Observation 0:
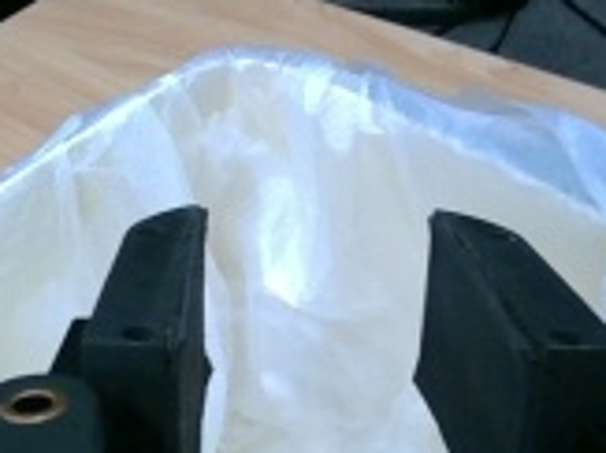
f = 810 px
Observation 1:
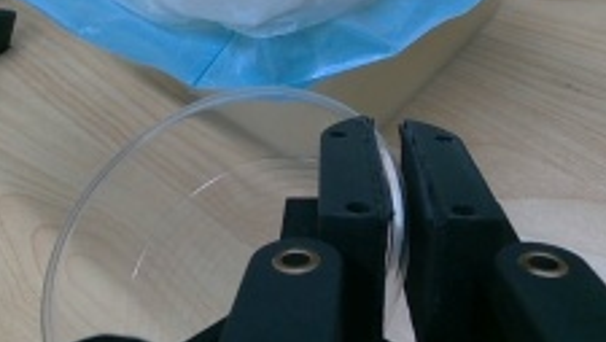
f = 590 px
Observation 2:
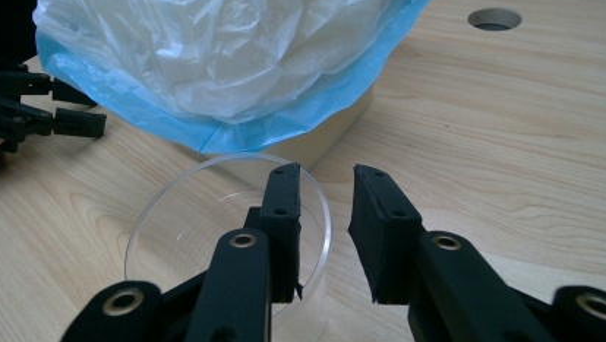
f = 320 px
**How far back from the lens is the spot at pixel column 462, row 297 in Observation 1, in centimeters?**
around 8.0 centimetres

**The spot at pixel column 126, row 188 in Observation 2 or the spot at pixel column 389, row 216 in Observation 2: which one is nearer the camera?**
the spot at pixel column 389, row 216 in Observation 2

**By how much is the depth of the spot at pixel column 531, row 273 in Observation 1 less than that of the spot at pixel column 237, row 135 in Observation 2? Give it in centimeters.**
7.3 centimetres

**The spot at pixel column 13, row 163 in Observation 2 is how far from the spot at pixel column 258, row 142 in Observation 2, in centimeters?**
around 30.4 centimetres

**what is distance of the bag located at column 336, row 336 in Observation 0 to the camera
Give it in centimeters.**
around 25.1 centimetres

